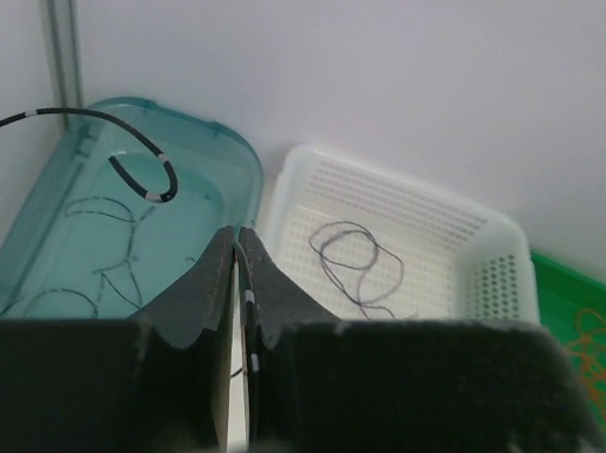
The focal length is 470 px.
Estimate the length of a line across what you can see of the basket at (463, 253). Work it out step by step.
Physical span ~ 35.5 cm
Opposite edges: (269, 213), (536, 302)
Apparent span = sqrt((536 - 269)**2 + (302 - 213)**2) = 281 px
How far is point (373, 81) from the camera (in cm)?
50.2
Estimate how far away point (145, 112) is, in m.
0.62
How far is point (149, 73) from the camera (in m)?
0.58
